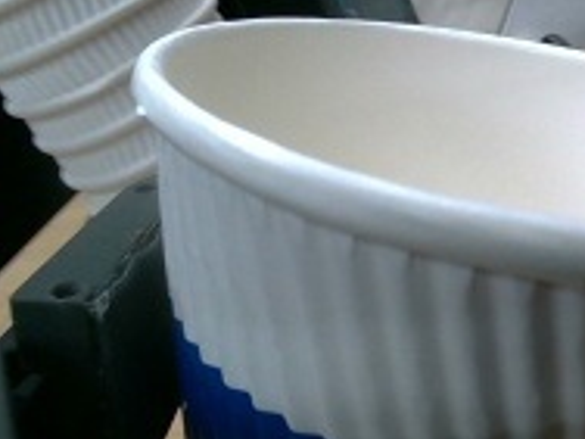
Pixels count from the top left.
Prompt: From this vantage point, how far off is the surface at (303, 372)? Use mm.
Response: 57 mm

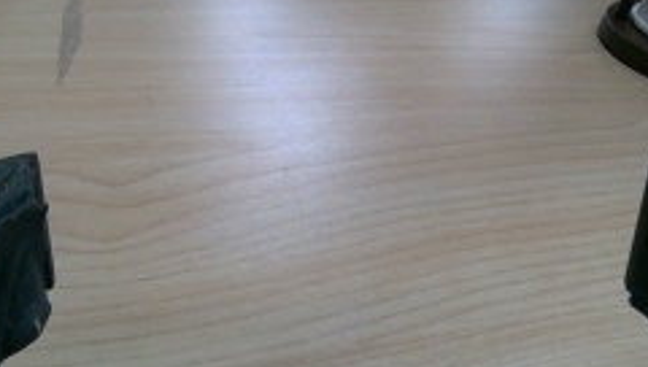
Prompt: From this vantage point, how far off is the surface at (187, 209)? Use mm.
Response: 184 mm

